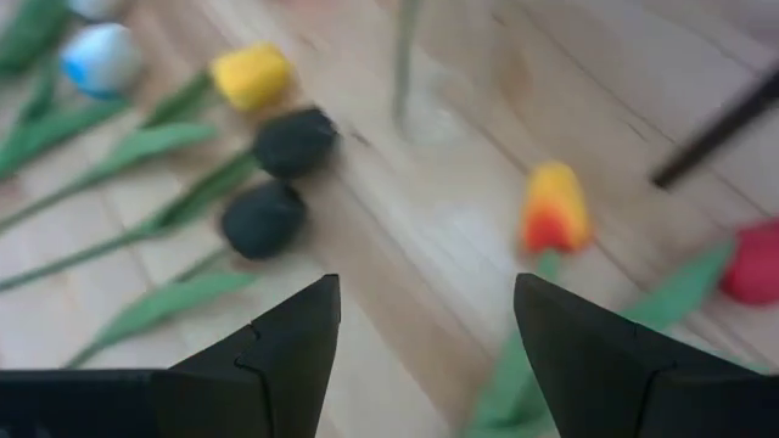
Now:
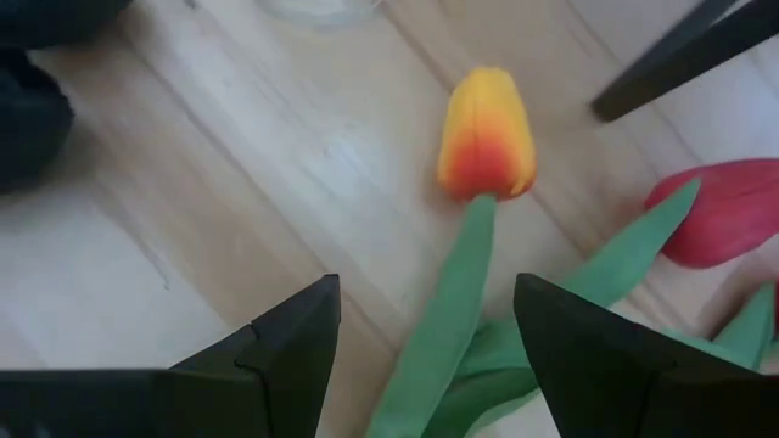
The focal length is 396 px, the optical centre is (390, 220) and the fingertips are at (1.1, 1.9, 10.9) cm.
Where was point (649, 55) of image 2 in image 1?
[698, 131]
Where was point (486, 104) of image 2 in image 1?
[549, 190]
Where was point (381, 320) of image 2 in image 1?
[483, 341]
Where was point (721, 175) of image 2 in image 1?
[764, 231]
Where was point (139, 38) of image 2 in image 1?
[336, 166]
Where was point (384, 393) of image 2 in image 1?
[480, 390]
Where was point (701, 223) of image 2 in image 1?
[745, 269]
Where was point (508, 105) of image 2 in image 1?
[565, 190]
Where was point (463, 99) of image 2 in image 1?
[534, 188]
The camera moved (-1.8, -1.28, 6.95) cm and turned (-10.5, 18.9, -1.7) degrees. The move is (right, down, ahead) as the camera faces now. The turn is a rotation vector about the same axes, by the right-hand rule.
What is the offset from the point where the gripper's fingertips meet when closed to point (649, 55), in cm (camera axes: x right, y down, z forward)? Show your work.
Match in image 1: (698, 131)
Lens distortion: small
With the camera's turn undone = (698, 131) rotated by (10.5, -18.9, 1.7) degrees = (539, 80)
Shift in x = 539 - 649 = -110 px
Pixels from centre = 539 - 390 = 149 px
Depth = (focal length * move right - pixels from centre * move ahead) / shift = (396 * (-1.8) - 149 * 6.95) / (-110) = (-712.8 - 1035.55) / (-110) = -1748.35 / (-110) = 15.9 cm
Right of the camera = (x - centre x) * depth / focal length = (649 - 390) * 15.9 / 396 = 10.4 cm
Down from the camera = (y - centre y) * depth / focal length = (55 - 220) * 15.9 / 396 = -6.6 cm
Offset = (right, down, depth) - fingertips = (10.4, -6.6, 15.9) - (1.1, 1.9, 10.9) = (9.3, -8.5, 5.0) cm
Between the fingers? no
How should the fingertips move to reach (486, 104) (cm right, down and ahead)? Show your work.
Match in image 1: (549, 190)
Lens distortion: small
With the camera's turn undone = (549, 190) rotated by (10.5, -18.9, 1.7) degrees = (415, 122)
Shift in x = 415 - 486 = -71 px
Pixels from centre = 415 - 390 = 25 px
Depth = (focal length * move right - pixels from centre * move ahead) / shift = (396 * (-1.8) - 25 * 6.95) / (-71) = (-712.8 - 173.75) / (-71) = -886.55 / (-71) = 12.5 cm
Right of the camera = (x - centre x) * depth / focal length = (486 - 390) * 12.5 / 396 = 3.0 cm
Down from the camera = (y - centre y) * depth / focal length = (104 - 220) * 12.5 / 396 = -3.7 cm
Offset = (right, down, depth) - fingertips = (3.0, -3.7, 12.5) - (1.1, 1.9, 10.9) = (1.9, -5.6, 1.6) cm
Between the fingers? no
